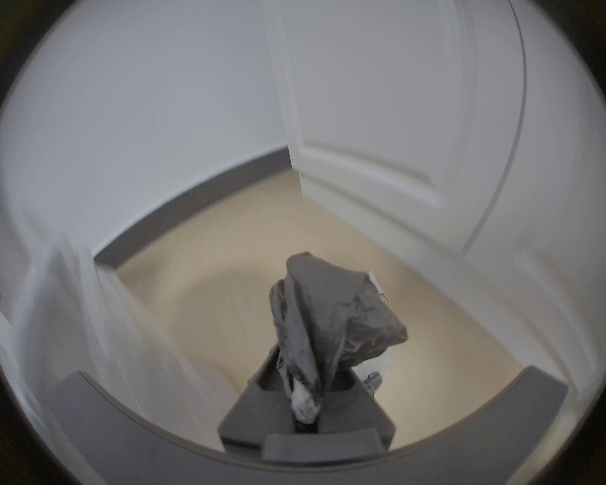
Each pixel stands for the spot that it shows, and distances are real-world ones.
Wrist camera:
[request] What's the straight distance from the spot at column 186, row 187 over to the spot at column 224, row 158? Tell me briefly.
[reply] Roughly 6.0 inches.
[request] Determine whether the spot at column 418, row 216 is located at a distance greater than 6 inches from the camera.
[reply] Yes
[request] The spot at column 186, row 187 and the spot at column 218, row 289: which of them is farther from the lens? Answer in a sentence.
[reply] The spot at column 186, row 187 lies farther out.
